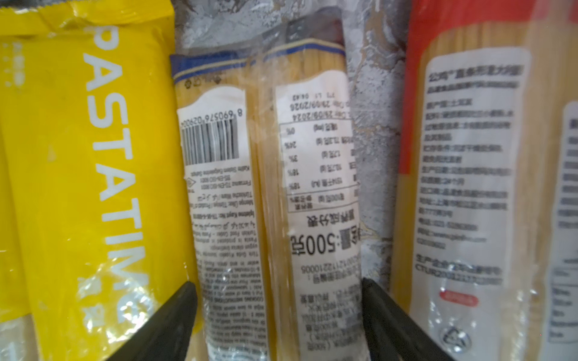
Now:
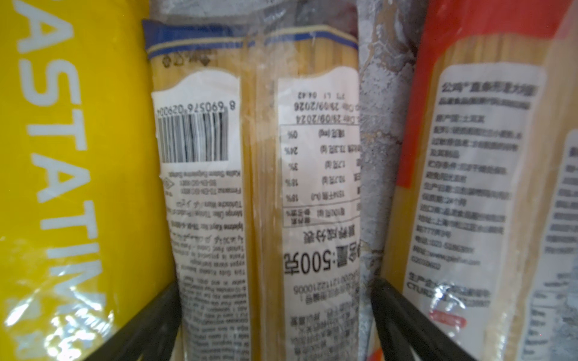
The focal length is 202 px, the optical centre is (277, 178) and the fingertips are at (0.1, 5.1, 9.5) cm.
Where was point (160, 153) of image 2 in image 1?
[184, 157]
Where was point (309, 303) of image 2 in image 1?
[317, 282]
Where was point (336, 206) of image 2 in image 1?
[335, 192]
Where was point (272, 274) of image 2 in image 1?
[281, 255]
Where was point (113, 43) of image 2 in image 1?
[150, 75]
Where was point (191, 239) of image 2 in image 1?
[211, 228]
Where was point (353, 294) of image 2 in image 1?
[359, 277]
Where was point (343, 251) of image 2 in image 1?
[346, 234]
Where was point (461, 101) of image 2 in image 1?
[447, 88]
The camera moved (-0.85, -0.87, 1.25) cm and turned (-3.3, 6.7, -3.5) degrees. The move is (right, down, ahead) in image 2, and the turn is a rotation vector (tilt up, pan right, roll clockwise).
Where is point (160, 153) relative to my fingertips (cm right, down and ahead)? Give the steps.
Same point in image 1: (184, 157)
Lens distortion: small
Without the rotation = (184, 157) rotated by (3.3, -6.7, 3.5) degrees = (155, 137)
Disparity in y = 137 − 153 = -16 px
Pixels from centre = 137 − 178 = -41 px
Depth = (focal length × move down − pixels from centre × move ahead) / disparity = (202 × (-0.87) − (-41) × 1.25) / (-16) = (-175.74 − (-51.25)) / (-16) = -124.49 / (-16) = 7.8 cm
Right of the camera = (x − centre x) × depth / focal length = (160 − 277) × 7.8 / 202 = -4.5 cm
Down from the camera = (y − centre y) × depth / focal length = (153 − 178) × 7.8 / 202 = -1.0 cm
From the fingertips = (right, down, depth) − fingertips = (-4.5, -1.0, 7.8) − (0.1, 5.1, 9.5) = (-4.6, -6.1, -1.7) cm
Between the fingers? no
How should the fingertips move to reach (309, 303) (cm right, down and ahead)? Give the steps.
Same point in image 1: (317, 282)
Lens distortion: small
Without the rotation = (317, 282) rotated by (3.3, -6.7, 3.5) degrees = (286, 268)
Disparity in y = 268 − 303 = -35 px
Pixels from centre = 268 − 178 = 90 px
Depth = (focal length × move down − pixels from centre × move ahead) / disparity = (202 × (-0.87) − 90 × 1.25) / (-35) = (-175.74 − 112.5) / (-35) = -288.24 / (-35) = 8.2 cm
Right of the camera ≈ 1.3 cm
Down from the camera ≈ 4.8 cm
From the fingertips = (right, down, depth) − fingertips = (1.3, 4.8, 8.2) − (0.1, 5.1, 9.5) = (1.2, -0.3, -1.3) cm
Between the fingers? yes
